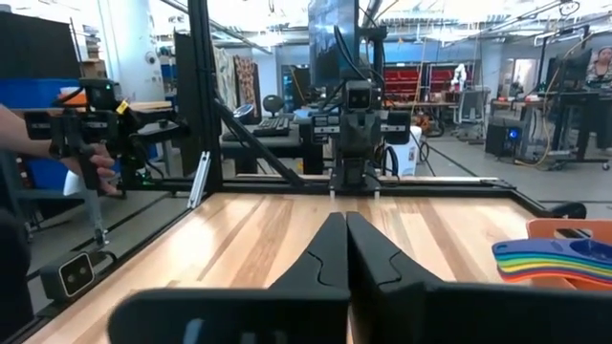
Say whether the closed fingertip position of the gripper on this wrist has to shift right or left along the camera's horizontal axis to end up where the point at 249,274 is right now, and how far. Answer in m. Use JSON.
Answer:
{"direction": "left", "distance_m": 0.097}

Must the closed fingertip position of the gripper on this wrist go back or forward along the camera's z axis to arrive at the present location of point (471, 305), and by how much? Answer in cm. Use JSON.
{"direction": "back", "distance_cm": 7.4}

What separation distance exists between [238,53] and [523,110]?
4423 mm

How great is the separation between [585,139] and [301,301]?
535.7 cm

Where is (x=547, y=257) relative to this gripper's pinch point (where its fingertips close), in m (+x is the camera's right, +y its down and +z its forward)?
(0.260, 0.076, 0.239)

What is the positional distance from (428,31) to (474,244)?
5234 millimetres

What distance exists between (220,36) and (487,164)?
14.277 ft

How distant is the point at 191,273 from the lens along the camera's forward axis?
440 millimetres

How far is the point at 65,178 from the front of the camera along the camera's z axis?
2301mm

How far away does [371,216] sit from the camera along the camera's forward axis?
639 millimetres

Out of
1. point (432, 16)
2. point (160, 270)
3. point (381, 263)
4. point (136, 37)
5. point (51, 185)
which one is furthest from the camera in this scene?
point (432, 16)

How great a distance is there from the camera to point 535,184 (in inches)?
130.09

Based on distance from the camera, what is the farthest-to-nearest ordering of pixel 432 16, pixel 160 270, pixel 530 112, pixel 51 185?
pixel 432 16, pixel 530 112, pixel 51 185, pixel 160 270

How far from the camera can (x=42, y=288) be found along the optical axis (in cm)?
39.9

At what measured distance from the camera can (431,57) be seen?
5.043 m

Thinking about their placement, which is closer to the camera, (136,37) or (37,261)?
(37,261)

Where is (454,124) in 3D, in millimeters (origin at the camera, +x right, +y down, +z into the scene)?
(2459, -849, 5240)

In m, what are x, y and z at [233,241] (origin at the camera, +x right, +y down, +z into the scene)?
(-0.134, 0.117, 0.540)

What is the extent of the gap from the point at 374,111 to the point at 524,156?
4.579 metres

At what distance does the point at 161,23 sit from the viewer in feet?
13.337

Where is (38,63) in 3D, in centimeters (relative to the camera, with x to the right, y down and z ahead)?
(-208.7, -85.4, 234.6)

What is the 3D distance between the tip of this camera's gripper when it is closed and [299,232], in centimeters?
47.3

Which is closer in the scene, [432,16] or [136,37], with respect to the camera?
[136,37]

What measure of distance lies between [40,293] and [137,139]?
0.473 metres

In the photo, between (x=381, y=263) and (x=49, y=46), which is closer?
(x=381, y=263)

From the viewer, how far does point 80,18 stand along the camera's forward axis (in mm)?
3432

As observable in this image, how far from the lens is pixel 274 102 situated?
15.025ft
